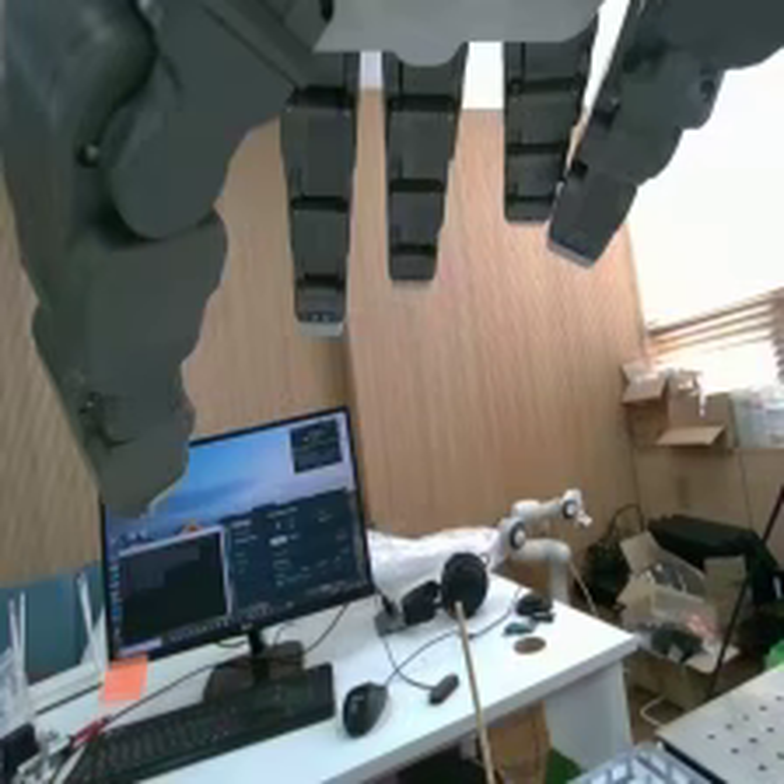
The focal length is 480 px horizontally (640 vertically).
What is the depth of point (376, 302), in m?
2.803
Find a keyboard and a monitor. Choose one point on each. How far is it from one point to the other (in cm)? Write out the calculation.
Keyboard: at (169, 740), depth ~ 81.6 cm
Monitor: at (264, 526), depth ~ 104.3 cm
Offset across the image ~ 25.0 cm
Depth offset = 104.3 - 81.6 = 22.7 cm
Distance = sqrt(offset across the image**2 + depth offset**2) = sqrt(25.0**2 + 22.7**2) = 33.8 cm
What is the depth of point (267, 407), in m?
2.739
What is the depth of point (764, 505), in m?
2.518
